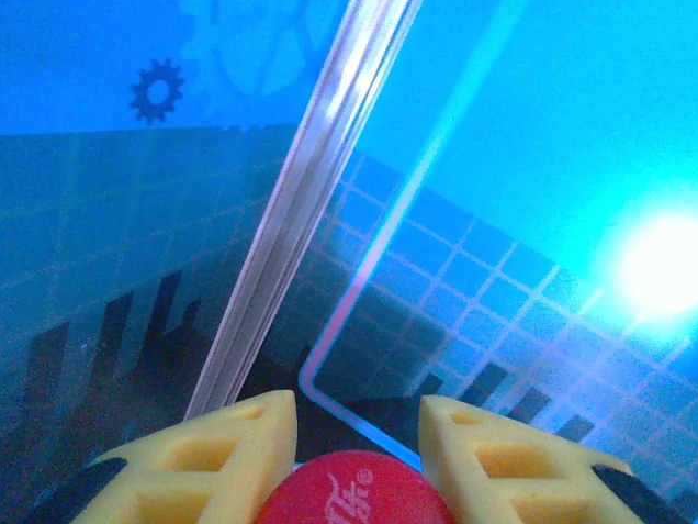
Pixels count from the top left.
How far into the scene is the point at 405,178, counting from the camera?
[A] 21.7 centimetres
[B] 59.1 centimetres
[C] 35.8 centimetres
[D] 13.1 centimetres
C
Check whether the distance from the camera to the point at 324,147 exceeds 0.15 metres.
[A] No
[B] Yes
B
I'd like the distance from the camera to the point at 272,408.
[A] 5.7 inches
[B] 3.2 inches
B
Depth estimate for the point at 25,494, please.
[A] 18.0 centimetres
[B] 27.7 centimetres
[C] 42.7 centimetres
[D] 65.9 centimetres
B
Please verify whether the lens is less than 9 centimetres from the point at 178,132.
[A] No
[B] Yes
A
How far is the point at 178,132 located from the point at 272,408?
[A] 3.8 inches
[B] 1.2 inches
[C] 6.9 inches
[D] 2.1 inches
C
